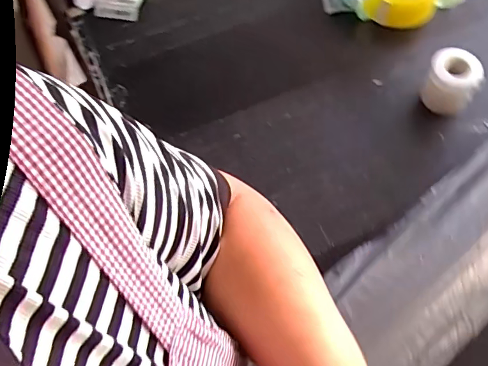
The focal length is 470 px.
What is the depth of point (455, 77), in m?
0.621
